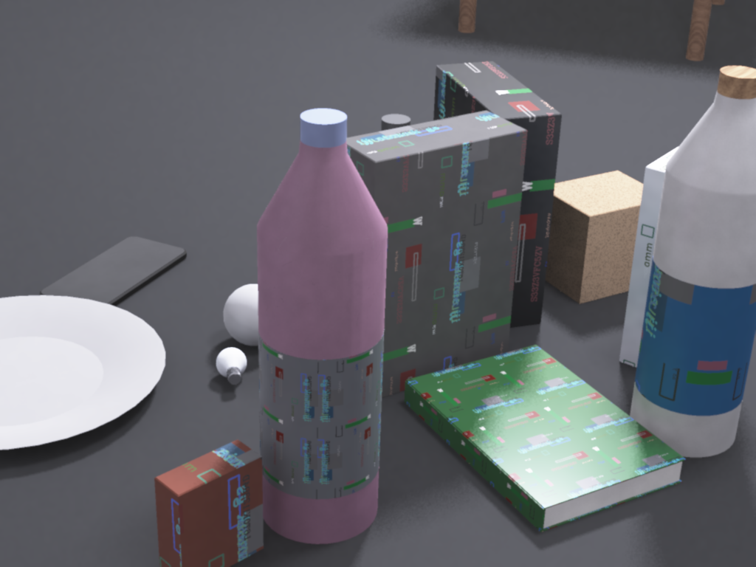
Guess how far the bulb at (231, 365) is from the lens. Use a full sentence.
The distance between the lens and the bulb at (231, 365) is 109.7 cm.
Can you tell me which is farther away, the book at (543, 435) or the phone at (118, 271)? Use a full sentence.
Between the book at (543, 435) and the phone at (118, 271), the more distant from the lens is the phone.
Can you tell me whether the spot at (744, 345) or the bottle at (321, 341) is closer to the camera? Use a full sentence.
Comparing the spot at (744, 345) with the bottle at (321, 341), the nearer to the camera is the bottle at (321, 341).
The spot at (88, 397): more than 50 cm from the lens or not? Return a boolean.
True
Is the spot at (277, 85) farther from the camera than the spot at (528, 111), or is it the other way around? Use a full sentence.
Comparing how far the spot at (277, 85) and the spot at (528, 111) are from the camera, the farther is the spot at (277, 85).
